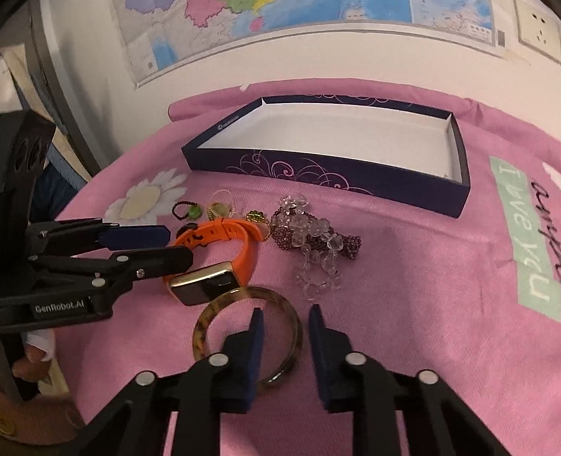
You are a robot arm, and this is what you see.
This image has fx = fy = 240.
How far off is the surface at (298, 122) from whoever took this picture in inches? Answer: About 12.6 inches from the camera.
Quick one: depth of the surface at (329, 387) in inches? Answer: It's about 2.5 inches away.
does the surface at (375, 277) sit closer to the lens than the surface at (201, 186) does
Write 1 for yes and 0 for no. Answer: 1
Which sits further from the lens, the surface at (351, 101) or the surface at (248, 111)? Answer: The surface at (248, 111), I'd say.
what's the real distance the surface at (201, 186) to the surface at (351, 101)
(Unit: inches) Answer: 9.3 inches
